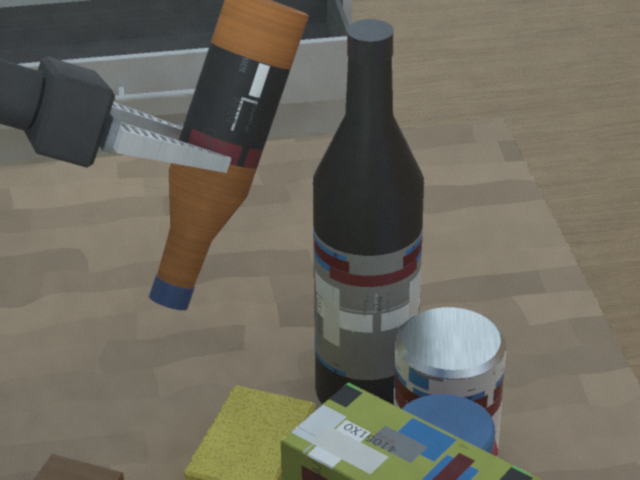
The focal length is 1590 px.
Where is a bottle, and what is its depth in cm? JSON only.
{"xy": [365, 228], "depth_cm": 105.8}
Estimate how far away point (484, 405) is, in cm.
105.7
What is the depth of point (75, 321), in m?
1.256
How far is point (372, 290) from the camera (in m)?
1.088
